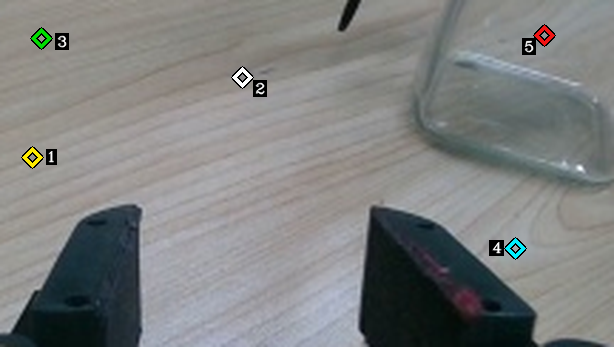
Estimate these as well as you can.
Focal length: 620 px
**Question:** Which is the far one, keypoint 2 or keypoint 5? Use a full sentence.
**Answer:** From the camera's viewpoint, the farther of keypoint 2 and keypoint 5 is keypoint 2.

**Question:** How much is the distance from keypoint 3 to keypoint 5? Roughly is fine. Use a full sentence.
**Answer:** Keypoint 3 and keypoint 5 are 169 millimetres apart.

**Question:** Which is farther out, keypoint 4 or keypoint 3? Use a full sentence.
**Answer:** Checking keypoint 4 against keypoint 3, the farther from the camera turns out to be keypoint 3.

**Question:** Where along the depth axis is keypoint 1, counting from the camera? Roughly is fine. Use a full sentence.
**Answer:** Keypoint 1 lies at roughly 177 millimetres from the camera.

